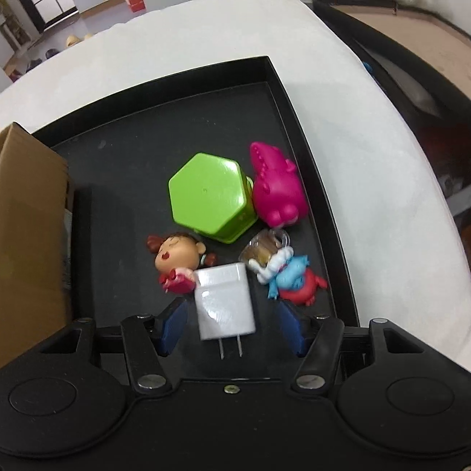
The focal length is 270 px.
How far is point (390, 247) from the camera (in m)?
0.172
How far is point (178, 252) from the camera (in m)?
0.165
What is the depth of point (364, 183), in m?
0.192
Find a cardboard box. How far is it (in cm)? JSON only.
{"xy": [21, 232], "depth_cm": 14.1}
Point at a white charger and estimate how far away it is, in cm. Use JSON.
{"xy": [226, 299], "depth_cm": 16.3}
